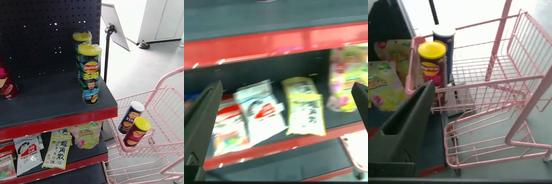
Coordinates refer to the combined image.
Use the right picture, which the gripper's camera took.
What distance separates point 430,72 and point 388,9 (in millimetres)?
377

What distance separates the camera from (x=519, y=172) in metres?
0.985

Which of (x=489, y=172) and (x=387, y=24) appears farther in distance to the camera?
(x=489, y=172)

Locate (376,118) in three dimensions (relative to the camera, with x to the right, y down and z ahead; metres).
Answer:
(-0.320, 0.105, 0.708)

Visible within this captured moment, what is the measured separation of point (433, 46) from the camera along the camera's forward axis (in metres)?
0.446

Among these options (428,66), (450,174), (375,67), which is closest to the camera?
(428,66)

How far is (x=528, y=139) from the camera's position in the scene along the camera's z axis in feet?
3.566

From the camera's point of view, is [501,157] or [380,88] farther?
[501,157]

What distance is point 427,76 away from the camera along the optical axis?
1.570 ft

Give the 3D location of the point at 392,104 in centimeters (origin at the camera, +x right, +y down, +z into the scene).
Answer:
(-25.8, 4.9, 69.7)

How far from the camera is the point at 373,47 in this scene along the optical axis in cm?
76.9

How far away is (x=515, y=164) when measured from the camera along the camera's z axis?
3.331ft

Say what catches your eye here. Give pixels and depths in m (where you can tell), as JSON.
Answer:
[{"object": "cart", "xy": [537, 76]}, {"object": "maroon can", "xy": [433, 64], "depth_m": 0.446}]

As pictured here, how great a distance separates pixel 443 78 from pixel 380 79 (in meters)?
0.268

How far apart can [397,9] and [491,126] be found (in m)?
0.879

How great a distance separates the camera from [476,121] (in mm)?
1214

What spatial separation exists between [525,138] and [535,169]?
19.9 centimetres

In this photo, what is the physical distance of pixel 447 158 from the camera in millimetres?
942
